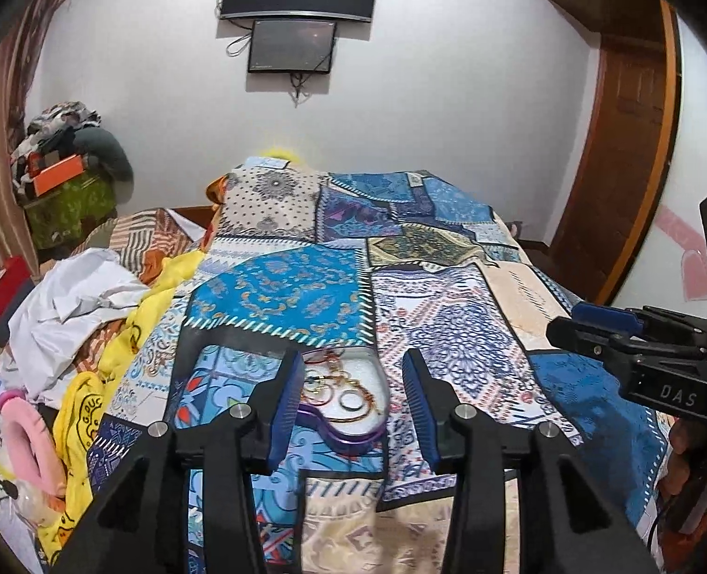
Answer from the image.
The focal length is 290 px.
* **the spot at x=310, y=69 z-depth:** 1.038 meters
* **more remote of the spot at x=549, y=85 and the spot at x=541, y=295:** The spot at x=549, y=85
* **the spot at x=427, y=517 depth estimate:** 0.140 meters
